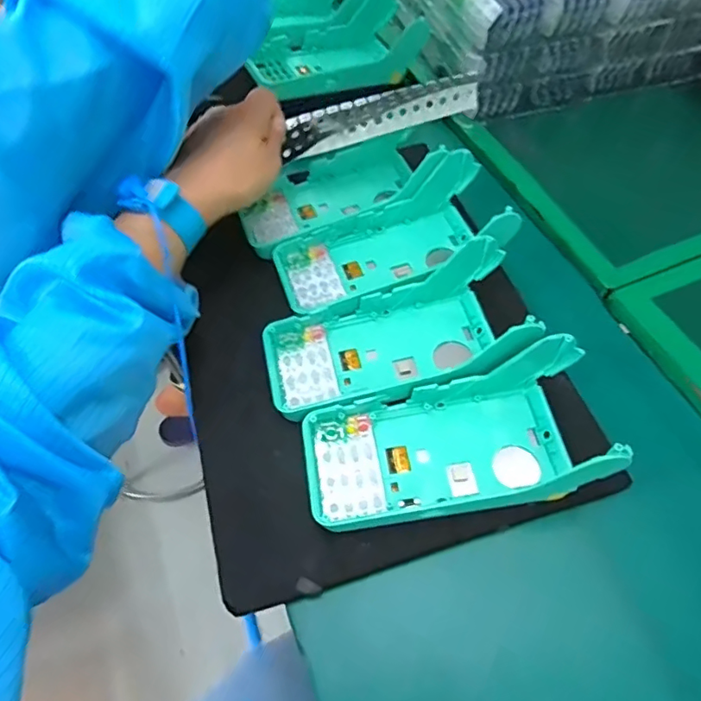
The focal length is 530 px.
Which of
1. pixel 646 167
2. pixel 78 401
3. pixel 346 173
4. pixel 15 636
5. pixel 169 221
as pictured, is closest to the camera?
pixel 15 636

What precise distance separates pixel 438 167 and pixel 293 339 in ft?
0.577

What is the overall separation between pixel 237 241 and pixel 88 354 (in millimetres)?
168

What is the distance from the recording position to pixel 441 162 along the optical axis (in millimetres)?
407

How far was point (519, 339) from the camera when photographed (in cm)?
32.2

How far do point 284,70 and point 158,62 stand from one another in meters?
0.294

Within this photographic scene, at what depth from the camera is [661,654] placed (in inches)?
11.86

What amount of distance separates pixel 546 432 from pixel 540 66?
1.160ft

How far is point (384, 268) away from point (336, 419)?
0.449 ft

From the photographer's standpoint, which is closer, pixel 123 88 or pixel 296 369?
pixel 123 88

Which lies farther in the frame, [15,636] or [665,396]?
[665,396]

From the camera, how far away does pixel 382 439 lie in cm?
33.2

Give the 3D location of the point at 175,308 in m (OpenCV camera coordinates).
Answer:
(-0.109, -0.026, 0.330)

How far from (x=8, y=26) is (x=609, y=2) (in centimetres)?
46.0

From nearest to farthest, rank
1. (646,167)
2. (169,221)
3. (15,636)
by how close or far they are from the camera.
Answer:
1. (15,636)
2. (169,221)
3. (646,167)

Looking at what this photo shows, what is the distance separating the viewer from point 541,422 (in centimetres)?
33.3

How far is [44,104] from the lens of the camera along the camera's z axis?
27.3cm

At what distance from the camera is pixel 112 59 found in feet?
0.946

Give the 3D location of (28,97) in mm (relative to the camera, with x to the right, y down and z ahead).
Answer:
(-163, -128, 268)

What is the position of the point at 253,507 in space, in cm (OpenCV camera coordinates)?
(-5.9, 9.6, 32.4)

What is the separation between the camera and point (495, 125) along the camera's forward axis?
1.694ft

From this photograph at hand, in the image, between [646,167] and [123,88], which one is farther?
[646,167]

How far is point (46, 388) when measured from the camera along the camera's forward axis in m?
0.288
